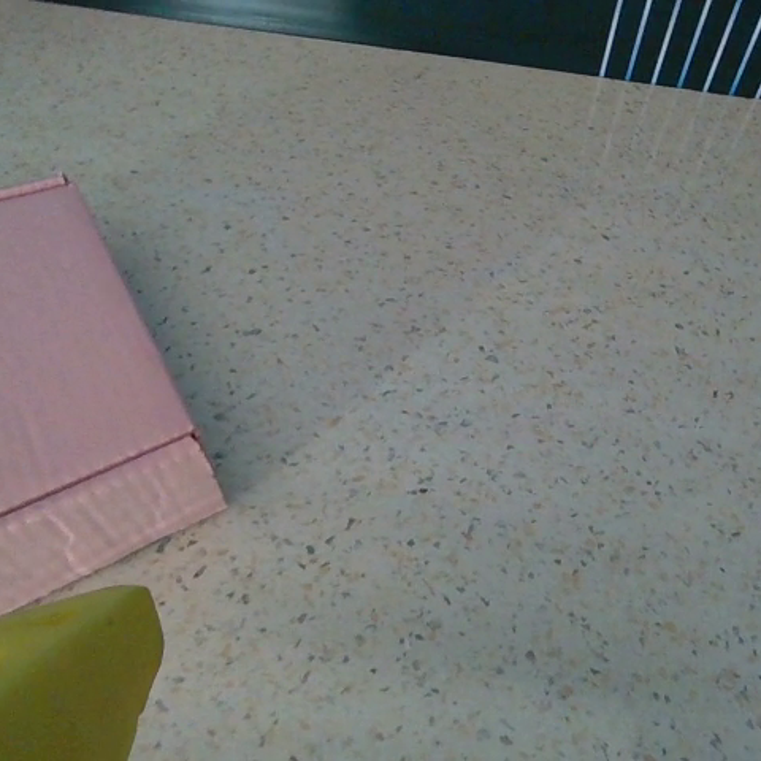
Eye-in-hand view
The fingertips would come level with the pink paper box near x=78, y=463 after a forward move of 0.075 m.
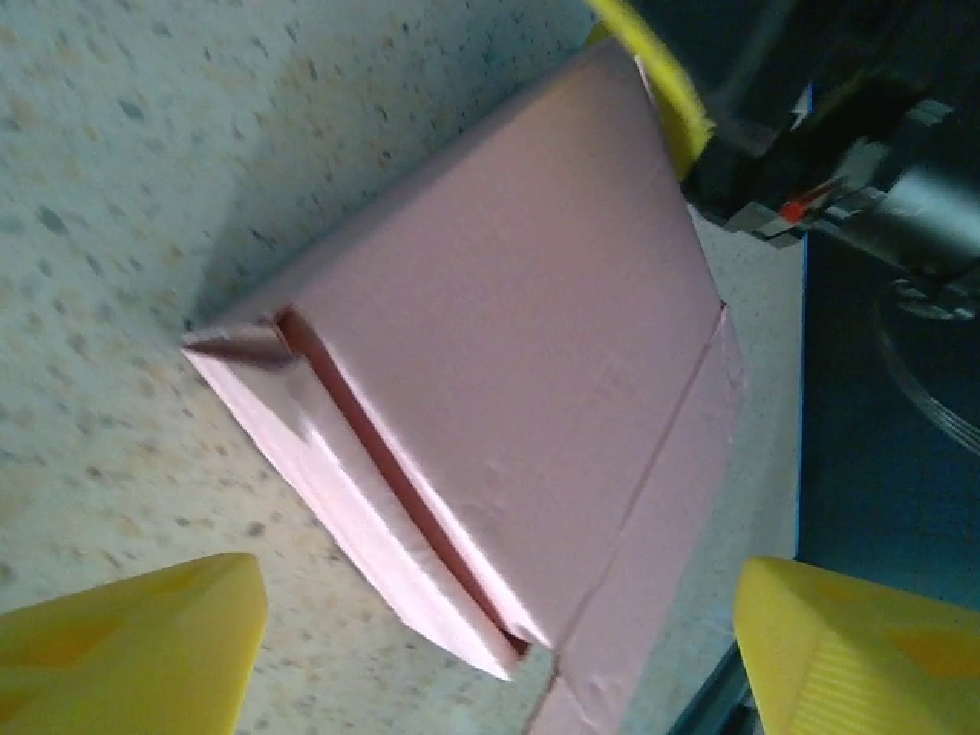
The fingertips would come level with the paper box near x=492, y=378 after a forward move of 0.045 m.
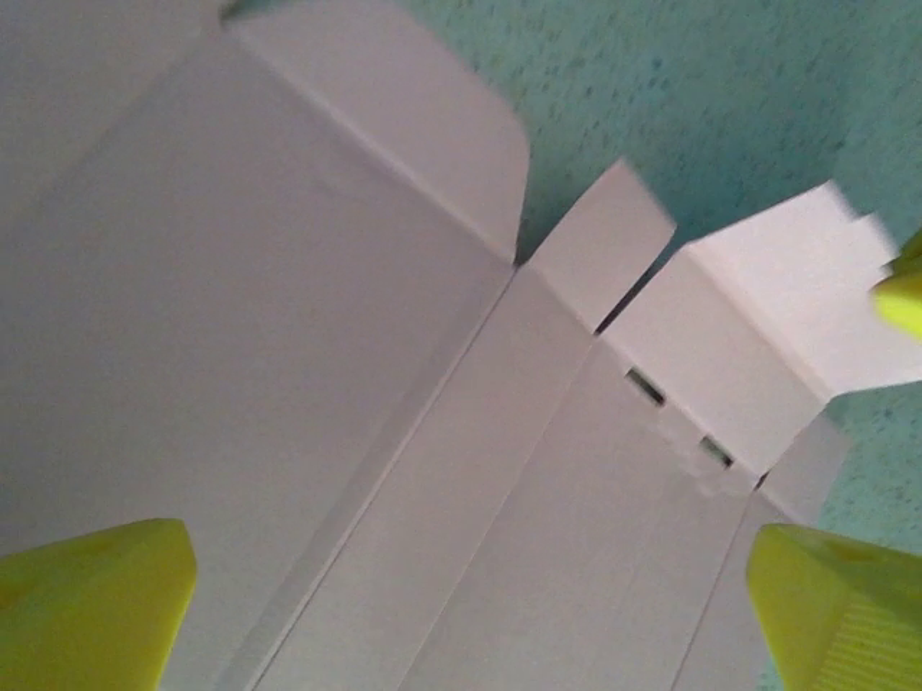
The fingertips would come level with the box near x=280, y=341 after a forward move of 0.077 m.
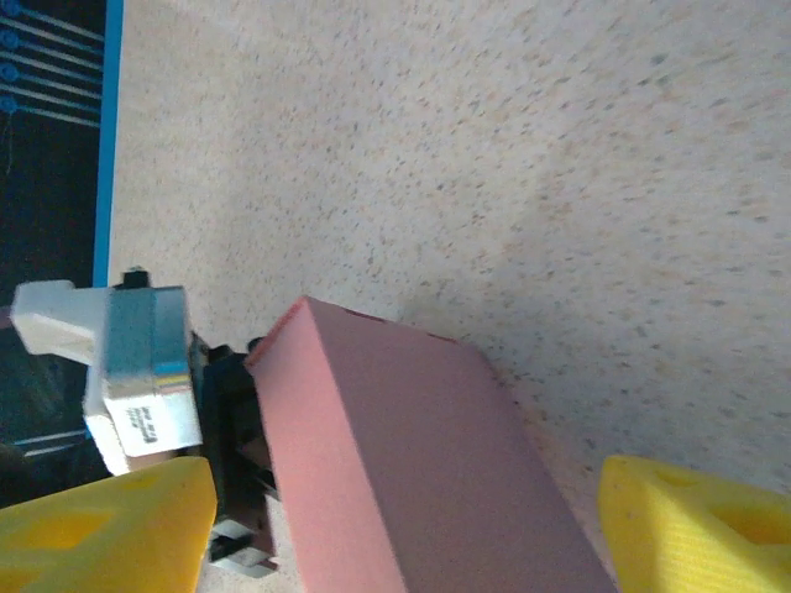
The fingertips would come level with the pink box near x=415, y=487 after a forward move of 0.030 m.
